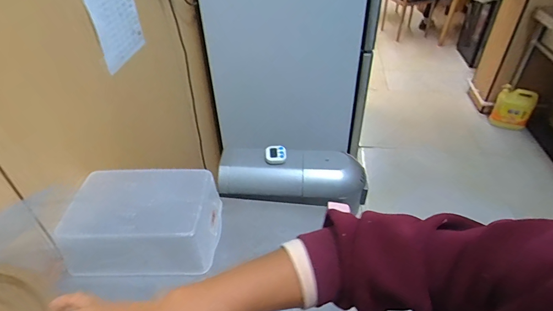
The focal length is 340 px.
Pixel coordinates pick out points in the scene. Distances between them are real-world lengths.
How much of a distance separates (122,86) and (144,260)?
0.716m

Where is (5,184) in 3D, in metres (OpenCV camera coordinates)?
(-0.468, 0.050, 0.595)

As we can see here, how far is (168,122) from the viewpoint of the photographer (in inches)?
51.92

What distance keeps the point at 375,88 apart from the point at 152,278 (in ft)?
7.611

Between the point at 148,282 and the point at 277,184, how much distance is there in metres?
0.445

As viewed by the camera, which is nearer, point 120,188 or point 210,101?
point 120,188

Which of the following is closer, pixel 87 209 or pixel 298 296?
pixel 298 296

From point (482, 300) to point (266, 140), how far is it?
6.364ft

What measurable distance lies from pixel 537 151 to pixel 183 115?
216.1 centimetres

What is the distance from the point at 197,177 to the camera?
30.61 inches

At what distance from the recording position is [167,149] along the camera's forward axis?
135.4 centimetres

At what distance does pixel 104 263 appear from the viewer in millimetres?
679

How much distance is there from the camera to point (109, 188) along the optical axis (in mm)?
734

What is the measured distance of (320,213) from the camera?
0.824 m

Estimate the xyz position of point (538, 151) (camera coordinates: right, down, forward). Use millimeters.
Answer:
(1649, -23, 2167)

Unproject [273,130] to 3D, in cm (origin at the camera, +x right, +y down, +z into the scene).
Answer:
(-1.9, -15.4, 211.3)

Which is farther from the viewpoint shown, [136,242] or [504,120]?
[504,120]

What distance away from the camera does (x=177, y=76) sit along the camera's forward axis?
4.058 feet

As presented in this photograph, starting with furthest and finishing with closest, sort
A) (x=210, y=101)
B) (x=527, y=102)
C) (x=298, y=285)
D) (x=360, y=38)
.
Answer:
(x=527, y=102) > (x=210, y=101) > (x=360, y=38) > (x=298, y=285)

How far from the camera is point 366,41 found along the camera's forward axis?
135.1 cm

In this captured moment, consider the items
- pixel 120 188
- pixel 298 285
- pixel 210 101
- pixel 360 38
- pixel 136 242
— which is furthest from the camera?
pixel 210 101

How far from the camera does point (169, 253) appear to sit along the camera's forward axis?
2.222 feet

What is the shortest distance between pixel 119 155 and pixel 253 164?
535 mm
